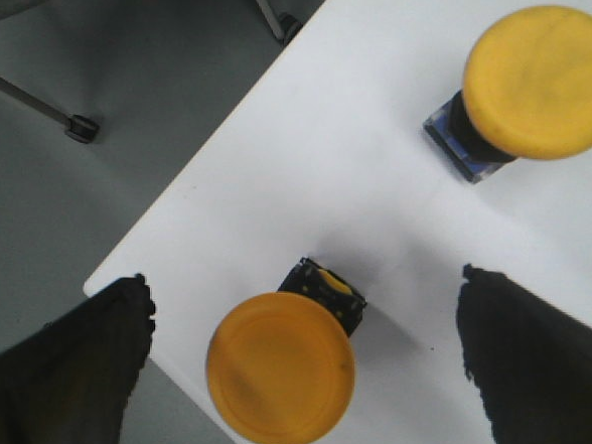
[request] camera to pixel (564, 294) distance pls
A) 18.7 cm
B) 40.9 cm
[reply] A) 18.7 cm
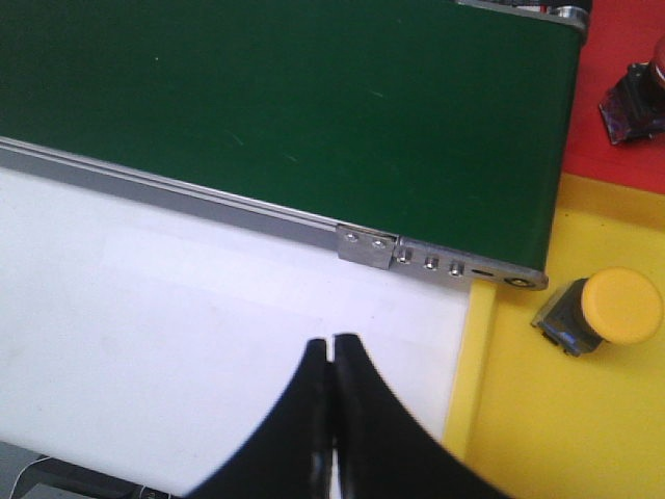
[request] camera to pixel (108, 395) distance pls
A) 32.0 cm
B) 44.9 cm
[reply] A) 32.0 cm
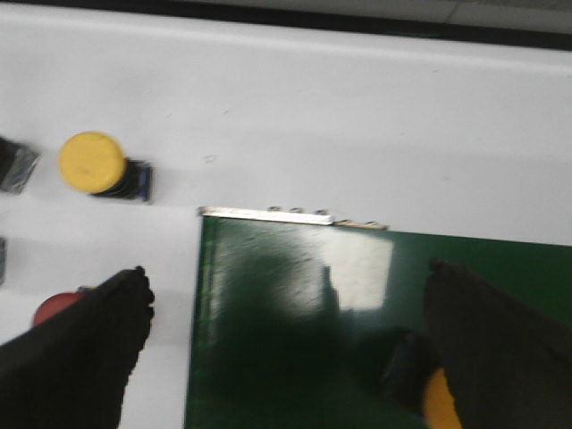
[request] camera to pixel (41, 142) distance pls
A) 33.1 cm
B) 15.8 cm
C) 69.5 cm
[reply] A) 33.1 cm
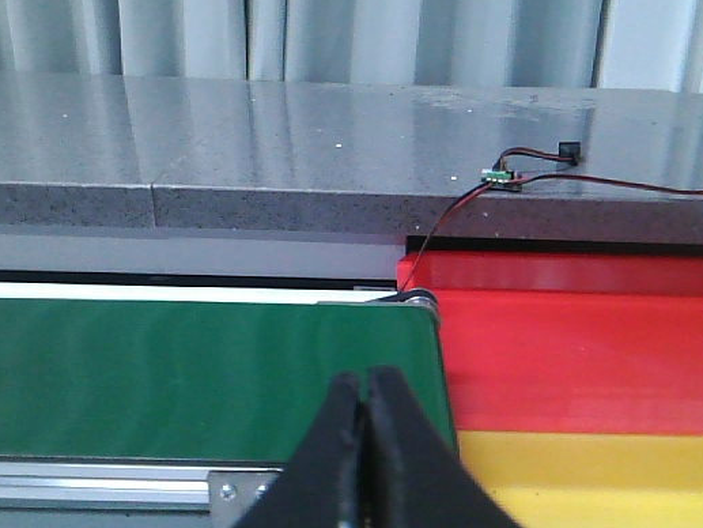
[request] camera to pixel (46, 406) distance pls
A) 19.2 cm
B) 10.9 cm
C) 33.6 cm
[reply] C) 33.6 cm
